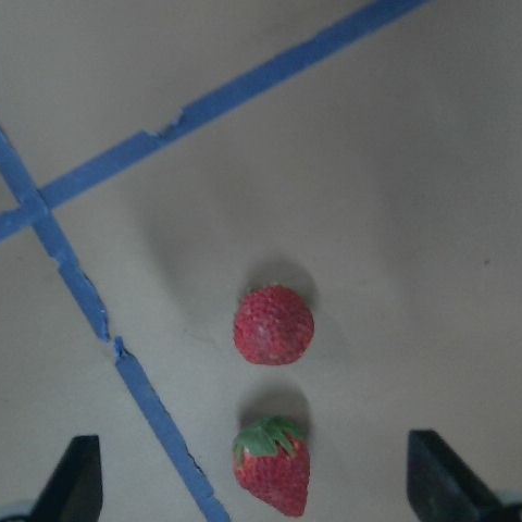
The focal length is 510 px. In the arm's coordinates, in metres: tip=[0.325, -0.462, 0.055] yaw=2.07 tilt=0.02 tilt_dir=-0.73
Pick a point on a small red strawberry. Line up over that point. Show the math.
Small red strawberry: at (270, 450)
Where the gripper would land: (244, 383)
Offset right in the image ≈ 0.009 m
Offset up in the image ≈ -0.019 m
Image right, in the arm's axes = (cos(yaw), sin(yaw)) = (cos(2.07), sin(2.07)) = (-0.479, 0.878)
Image up, in the arm's axes = (-sin(yaw), cos(yaw)) = (-0.878, -0.479)
Move = offset right · image right + offset up · image up = 0.009 · (-0.479, 0.878) + (-0.019) · (-0.878, -0.479) = (0.012, 0.017) m
Target = tip + move = (0.325, -0.462) + (0.012, 0.017) = (0.337, -0.445) m
Length of the move = √(0.012² + 0.017²) = 0.021 m
Lined up before the move (within 0.02 m)? 0.021 ≥ 0.02, so no
